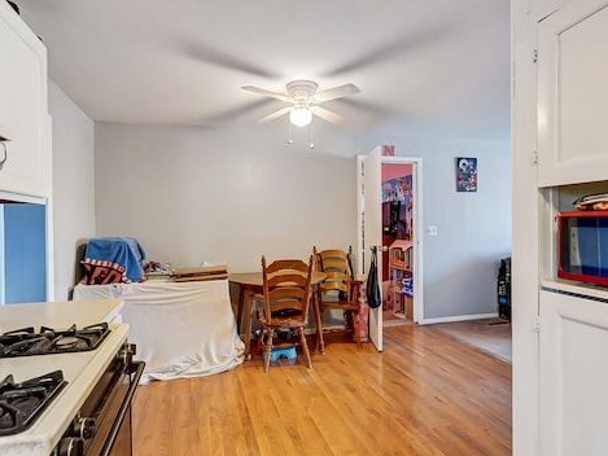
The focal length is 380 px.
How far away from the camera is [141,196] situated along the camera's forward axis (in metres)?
3.96

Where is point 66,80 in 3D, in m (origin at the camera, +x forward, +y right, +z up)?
(2.79, -1.69, 1.05)

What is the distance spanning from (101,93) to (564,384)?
3.45 m

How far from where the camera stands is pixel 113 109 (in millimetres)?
3443

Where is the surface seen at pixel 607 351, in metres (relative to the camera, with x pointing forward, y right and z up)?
(1.22, 1.00, -0.41)

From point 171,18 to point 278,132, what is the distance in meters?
2.33

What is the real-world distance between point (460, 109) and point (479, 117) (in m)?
0.37

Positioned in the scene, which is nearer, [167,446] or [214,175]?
[167,446]

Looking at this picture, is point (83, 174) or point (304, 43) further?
point (83, 174)

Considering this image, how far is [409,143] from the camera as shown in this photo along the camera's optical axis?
4.62 meters

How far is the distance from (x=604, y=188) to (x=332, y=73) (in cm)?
182

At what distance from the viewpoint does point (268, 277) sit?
11.9 feet

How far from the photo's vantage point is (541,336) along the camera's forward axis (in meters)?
1.48

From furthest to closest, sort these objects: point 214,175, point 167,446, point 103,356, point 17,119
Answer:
point 214,175, point 167,446, point 17,119, point 103,356

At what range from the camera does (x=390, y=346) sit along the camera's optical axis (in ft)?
12.6

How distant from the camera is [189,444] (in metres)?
2.17

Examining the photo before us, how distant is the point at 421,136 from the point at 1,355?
446 cm

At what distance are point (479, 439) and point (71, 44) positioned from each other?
10.7ft

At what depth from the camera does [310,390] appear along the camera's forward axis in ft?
9.34

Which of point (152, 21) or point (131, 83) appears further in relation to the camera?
point (131, 83)

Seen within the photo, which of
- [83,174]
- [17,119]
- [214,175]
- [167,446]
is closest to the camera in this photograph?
[17,119]

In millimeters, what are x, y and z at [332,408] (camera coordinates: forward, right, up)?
(2553, 195, -1223)

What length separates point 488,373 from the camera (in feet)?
10.1
